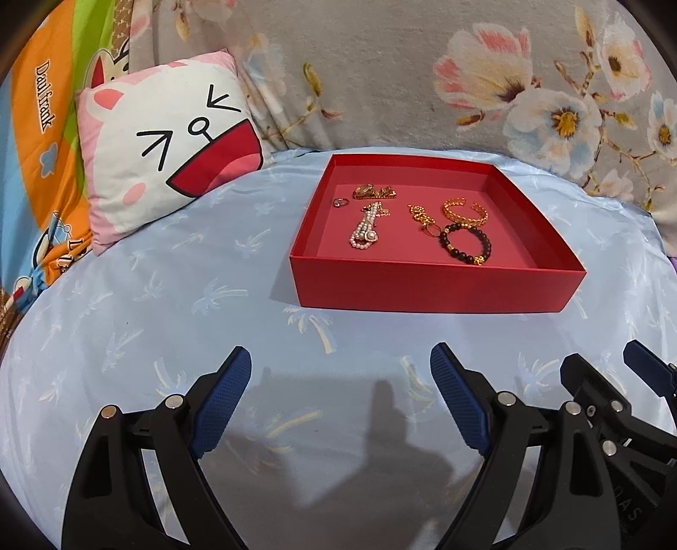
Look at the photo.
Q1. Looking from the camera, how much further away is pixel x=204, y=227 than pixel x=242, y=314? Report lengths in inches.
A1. 4 inches

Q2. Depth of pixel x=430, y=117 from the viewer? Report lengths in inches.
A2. 15 inches

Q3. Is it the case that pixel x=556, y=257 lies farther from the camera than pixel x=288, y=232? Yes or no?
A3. no

